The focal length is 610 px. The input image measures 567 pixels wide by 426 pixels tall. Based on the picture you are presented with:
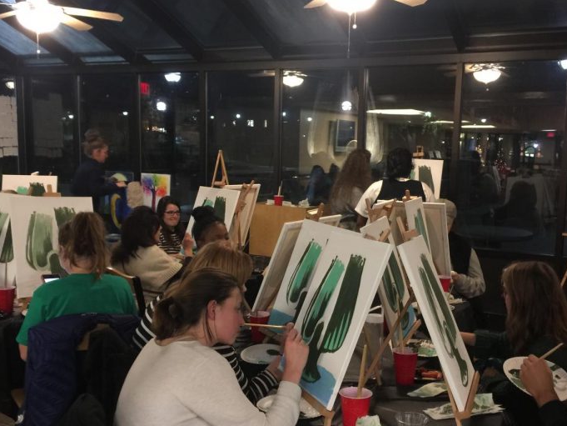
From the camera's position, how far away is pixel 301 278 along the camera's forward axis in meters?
2.50

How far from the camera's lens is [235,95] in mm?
7267

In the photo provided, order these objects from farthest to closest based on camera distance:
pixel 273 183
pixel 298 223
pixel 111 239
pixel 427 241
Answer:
1. pixel 273 183
2. pixel 111 239
3. pixel 427 241
4. pixel 298 223

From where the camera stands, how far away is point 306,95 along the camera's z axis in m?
6.85

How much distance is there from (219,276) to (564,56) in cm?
470

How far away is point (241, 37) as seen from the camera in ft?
22.6

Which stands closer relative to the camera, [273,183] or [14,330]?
[14,330]

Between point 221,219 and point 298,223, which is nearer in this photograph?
point 298,223

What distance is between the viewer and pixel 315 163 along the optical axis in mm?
6914

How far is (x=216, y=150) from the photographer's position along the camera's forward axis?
7380 millimetres

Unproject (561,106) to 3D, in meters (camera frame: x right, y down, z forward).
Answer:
(2.50, -0.96, 5.47)

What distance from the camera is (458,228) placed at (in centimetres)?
597

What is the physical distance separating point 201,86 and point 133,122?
113cm

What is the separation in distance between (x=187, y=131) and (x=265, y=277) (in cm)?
502

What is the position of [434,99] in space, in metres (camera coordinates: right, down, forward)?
(1.49, -1.12, 6.05)

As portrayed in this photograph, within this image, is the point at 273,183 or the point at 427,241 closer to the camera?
the point at 427,241

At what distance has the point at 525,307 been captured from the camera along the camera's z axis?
89.3 inches

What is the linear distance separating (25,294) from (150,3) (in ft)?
13.1

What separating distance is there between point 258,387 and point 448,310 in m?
0.72

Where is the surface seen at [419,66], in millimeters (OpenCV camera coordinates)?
(1348, -1452, 6089)

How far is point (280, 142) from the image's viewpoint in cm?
691

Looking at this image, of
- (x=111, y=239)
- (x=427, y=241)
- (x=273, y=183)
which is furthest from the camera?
(x=273, y=183)

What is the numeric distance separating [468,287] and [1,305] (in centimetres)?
266
